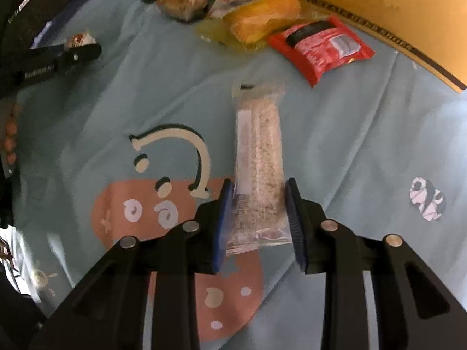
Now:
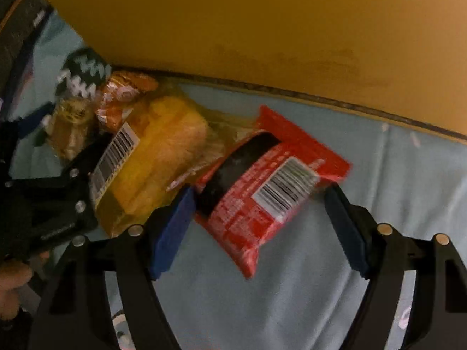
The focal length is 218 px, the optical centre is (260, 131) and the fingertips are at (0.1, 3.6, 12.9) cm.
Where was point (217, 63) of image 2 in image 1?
out of view
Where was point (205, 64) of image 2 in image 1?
out of view
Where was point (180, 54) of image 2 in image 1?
out of view
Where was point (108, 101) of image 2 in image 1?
out of view
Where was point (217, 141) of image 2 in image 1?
[305, 15]
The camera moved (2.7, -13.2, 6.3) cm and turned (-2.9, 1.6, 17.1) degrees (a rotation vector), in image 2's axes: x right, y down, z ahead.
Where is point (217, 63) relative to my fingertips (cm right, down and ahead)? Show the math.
In image 1: out of view, so can't triangulate
Depth ≈ 11.1 cm
Right of the camera ≈ -2.3 cm
Down from the camera ≈ -3.6 cm
From the fingertips = (right, down, depth) - fingertips = (-2.3, -3.6, 11.1) - (0.1, 3.6, 12.9) = (-2.4, -7.2, -1.8) cm
Between the fingers? no
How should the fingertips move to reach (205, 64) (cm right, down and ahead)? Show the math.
In image 1: out of view, so can't triangulate
Depth ≈ 11.4 cm
Right of the camera ≈ -3.1 cm
Down from the camera ≈ -3.7 cm
From the fingertips = (right, down, depth) - fingertips = (-3.1, -3.7, 11.4) - (0.1, 3.6, 12.9) = (-3.2, -7.3, -1.5) cm
Between the fingers? no
